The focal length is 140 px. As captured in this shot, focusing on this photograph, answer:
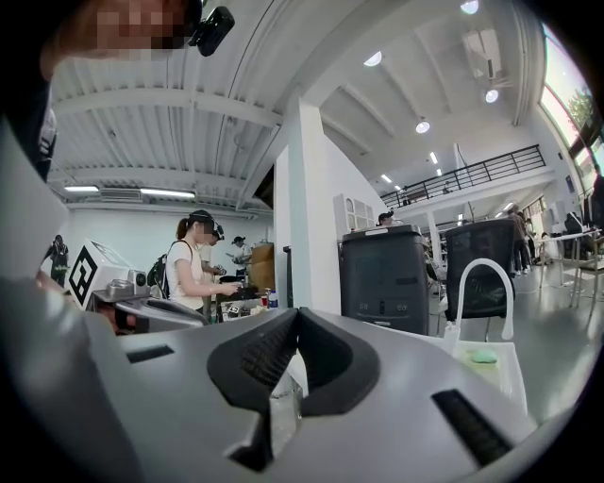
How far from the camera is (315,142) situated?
3.241 feet

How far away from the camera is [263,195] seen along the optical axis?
3107 mm

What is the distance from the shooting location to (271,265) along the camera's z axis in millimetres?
1869

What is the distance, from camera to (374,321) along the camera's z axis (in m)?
0.764

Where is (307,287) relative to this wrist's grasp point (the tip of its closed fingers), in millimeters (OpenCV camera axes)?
(28, 226, 690)

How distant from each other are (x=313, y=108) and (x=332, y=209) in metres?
1.076

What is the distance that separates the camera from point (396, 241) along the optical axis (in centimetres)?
75.8

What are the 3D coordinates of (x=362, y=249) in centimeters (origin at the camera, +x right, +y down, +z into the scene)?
(38.2, 6.8, 87.8)

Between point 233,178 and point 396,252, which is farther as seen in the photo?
point 233,178

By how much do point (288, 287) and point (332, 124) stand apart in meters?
5.143

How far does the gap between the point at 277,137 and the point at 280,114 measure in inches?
11.90

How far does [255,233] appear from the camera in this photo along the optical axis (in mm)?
4194

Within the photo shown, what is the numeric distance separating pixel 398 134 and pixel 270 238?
6.018 m

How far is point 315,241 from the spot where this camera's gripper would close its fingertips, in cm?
73.2

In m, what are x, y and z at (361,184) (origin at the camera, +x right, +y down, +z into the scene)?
(1.363, -1.273, 3.078)

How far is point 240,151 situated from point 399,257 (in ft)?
8.202

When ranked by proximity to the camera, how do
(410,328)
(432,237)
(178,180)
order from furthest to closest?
1. (432,237)
2. (178,180)
3. (410,328)

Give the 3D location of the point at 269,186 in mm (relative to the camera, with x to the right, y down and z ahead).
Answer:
(-708, -1096, 2827)

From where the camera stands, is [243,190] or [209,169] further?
[243,190]

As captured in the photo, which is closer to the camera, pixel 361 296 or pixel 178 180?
pixel 361 296

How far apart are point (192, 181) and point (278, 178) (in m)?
1.766

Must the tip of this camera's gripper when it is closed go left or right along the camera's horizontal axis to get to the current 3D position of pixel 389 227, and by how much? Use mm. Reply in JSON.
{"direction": "right", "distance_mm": 497}

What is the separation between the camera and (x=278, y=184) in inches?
78.79

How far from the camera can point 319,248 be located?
84.0 cm

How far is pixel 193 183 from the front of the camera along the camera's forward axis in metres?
2.263

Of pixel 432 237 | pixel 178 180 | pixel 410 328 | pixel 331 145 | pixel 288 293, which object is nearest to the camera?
pixel 410 328

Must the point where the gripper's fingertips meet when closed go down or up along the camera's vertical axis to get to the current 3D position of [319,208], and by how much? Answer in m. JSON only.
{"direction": "up", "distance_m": 0.243}
